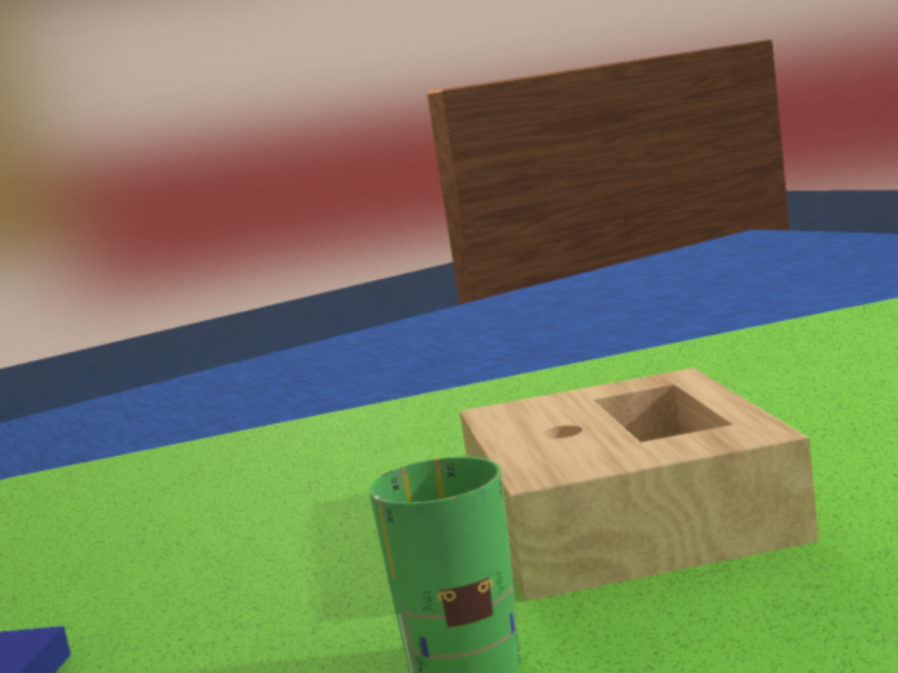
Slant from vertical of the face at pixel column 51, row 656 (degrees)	0°
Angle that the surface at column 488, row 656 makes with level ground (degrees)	87°
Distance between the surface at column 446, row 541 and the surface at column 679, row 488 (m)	0.113m
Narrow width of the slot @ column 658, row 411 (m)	0.038m
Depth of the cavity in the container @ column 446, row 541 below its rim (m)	0.064m
